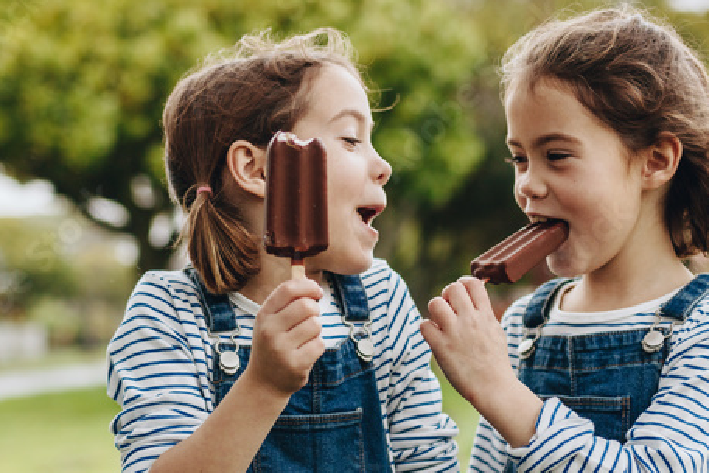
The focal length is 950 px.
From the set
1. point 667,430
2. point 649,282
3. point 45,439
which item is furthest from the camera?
point 45,439

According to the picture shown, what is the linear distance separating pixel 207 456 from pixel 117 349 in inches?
11.6

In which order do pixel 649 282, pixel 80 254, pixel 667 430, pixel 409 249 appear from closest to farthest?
1. pixel 667 430
2. pixel 649 282
3. pixel 409 249
4. pixel 80 254

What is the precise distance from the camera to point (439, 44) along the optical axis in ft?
38.4

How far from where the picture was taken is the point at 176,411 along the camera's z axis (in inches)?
57.5

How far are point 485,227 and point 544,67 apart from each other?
15.7m

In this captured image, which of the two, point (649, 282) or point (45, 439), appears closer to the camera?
point (649, 282)

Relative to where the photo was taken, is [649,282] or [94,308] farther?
[94,308]

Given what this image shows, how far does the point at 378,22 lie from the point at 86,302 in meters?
44.4

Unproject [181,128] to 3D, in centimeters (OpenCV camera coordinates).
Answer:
(-31, -19, 172)

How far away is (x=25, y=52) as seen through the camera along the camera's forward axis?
11.3m

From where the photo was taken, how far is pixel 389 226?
12.4 meters

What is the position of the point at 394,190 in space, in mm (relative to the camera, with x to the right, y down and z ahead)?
(513, -575, 12433)

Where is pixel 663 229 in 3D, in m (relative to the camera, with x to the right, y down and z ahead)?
(0.58, -0.01, 1.78)

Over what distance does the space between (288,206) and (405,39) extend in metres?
10.1

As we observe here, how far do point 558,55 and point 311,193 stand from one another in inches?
23.2

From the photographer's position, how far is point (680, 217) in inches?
71.5

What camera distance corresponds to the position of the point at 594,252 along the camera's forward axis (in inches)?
65.6

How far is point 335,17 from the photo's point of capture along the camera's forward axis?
37.6 feet

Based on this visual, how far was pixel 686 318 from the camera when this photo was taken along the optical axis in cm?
160

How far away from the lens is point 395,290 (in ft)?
5.83

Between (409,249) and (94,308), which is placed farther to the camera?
(94,308)

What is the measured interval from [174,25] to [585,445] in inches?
401
